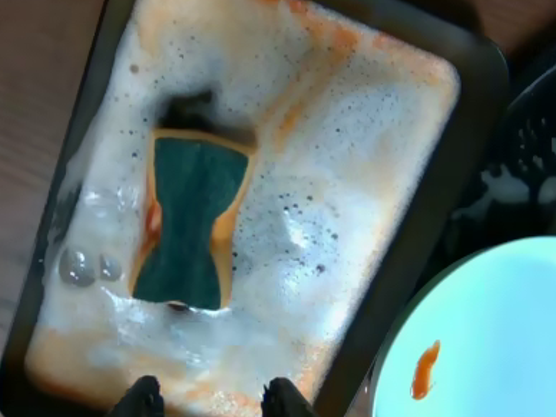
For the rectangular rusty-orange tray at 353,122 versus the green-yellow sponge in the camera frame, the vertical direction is up.
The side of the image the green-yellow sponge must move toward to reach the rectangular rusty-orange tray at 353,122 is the right.
